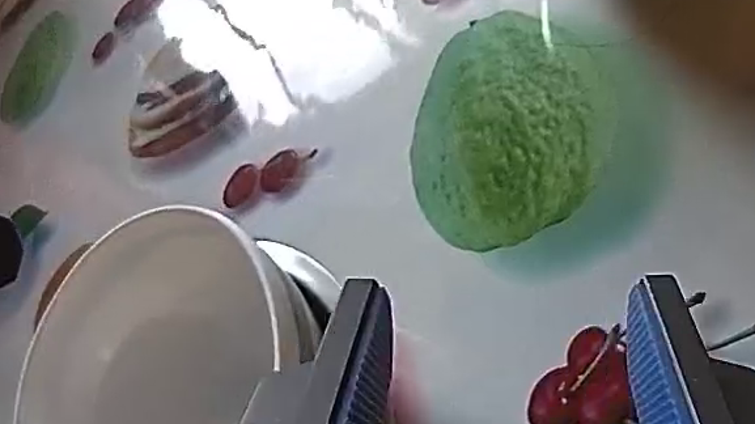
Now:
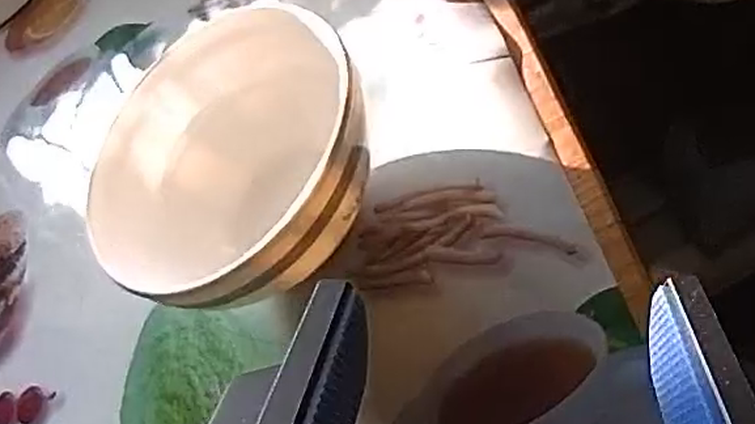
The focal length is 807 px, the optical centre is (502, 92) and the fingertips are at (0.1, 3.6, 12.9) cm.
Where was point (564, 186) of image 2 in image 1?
out of view
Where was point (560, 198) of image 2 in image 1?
out of view
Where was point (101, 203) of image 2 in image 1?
out of view
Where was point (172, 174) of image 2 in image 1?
out of view
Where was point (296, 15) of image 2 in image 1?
out of view
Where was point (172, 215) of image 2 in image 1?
out of view
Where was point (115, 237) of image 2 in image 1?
out of view
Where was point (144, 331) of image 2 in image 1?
[440, 63]
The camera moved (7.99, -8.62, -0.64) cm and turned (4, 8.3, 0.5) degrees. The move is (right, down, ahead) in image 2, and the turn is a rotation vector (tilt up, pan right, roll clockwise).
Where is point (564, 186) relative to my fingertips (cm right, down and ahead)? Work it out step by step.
In image 1: out of view, so can't triangulate
Estimated depth ~ 26.4 cm
Right of the camera = (x - centre x) * depth / focal length = (564 - 502) * 26.4 / 807 = 2.0 cm
Down from the camera = (y - centre y) * depth / focal length = (186 - 92) * 26.4 / 807 = 3.1 cm
Offset = (right, down, depth) - fingertips = (2.0, 3.1, 26.4) - (0.1, 3.6, 12.9) = (1.9, -0.5, 13.5) cm
Between the fingers? no
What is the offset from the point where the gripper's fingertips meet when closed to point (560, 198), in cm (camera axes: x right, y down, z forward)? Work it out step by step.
In image 1: out of view, so can't triangulate
Estimated depth ~ 26.2 cm
Right of the camera = (x - centre x) * depth / focal length = (560 - 502) * 26.2 / 807 = 1.9 cm
Down from the camera = (y - centre y) * depth / focal length = (198 - 92) * 26.2 / 807 = 3.4 cm
Offset = (right, down, depth) - fingertips = (1.9, 3.4, 26.2) - (0.1, 3.6, 12.9) = (1.8, -0.2, 13.3) cm
Between the fingers? no
